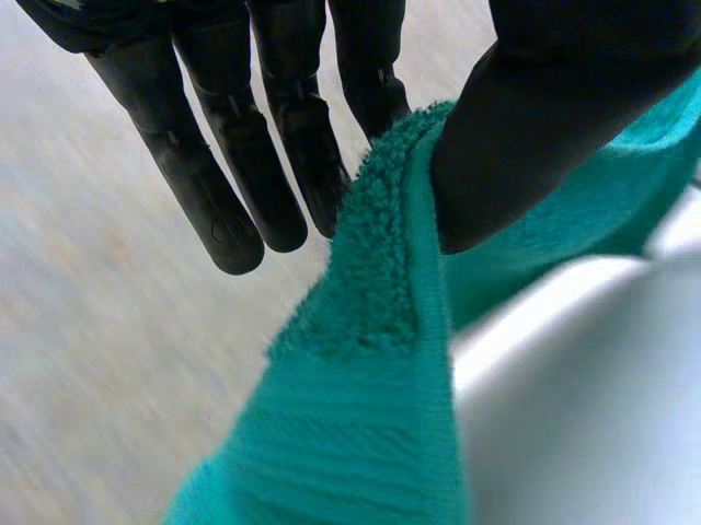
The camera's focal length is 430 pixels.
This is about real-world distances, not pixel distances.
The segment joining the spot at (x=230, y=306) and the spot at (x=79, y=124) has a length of 30 centimetres.
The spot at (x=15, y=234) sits 51 centimetres from the camera.
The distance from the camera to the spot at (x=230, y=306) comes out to 57 centimetres.
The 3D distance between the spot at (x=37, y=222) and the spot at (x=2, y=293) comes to 9 centimetres.
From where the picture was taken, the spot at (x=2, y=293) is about 50 centimetres away.
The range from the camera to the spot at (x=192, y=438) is 54 centimetres.
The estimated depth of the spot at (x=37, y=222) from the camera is 52 centimetres.
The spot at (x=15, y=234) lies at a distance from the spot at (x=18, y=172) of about 8 centimetres.
